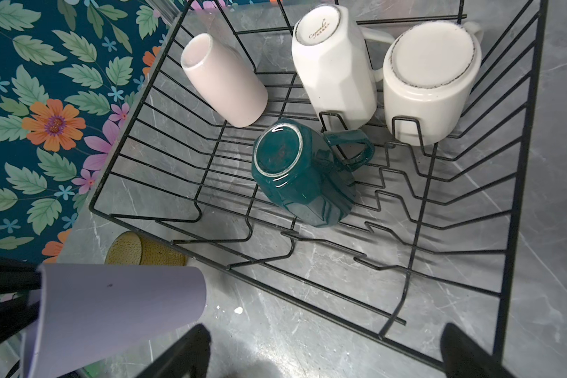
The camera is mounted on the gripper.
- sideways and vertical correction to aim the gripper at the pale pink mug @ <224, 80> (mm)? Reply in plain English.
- 127 mm to the left and 86 mm up, then it's aligned.
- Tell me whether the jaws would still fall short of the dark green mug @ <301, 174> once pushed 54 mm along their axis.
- Yes
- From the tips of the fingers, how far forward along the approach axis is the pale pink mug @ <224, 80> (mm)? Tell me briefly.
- 283 mm in the pointing direction.
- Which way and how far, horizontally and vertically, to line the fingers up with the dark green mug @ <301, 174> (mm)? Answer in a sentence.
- Move the gripper 15 mm to the left and 22 mm up.
